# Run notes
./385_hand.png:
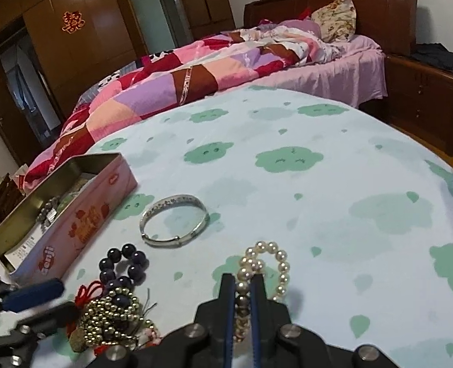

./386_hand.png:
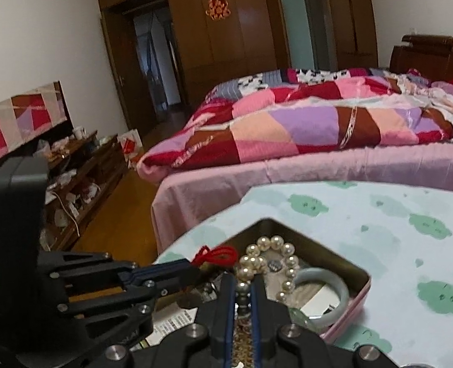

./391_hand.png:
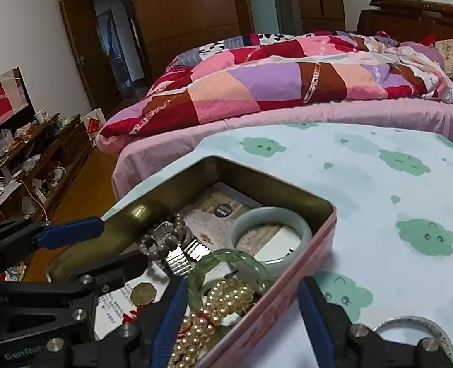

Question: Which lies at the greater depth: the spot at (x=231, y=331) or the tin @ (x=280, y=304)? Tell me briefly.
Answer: The tin @ (x=280, y=304).

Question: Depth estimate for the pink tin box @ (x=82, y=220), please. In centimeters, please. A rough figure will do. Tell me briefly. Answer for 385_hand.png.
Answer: I'd say 24 cm.

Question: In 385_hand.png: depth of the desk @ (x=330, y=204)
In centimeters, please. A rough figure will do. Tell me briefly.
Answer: Looks like 19 cm.

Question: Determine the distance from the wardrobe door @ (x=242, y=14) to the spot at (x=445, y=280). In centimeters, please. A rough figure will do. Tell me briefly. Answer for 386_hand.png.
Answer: Estimated: 336 cm.

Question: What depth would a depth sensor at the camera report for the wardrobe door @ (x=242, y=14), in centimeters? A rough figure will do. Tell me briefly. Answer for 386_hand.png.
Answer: Close to 268 cm.

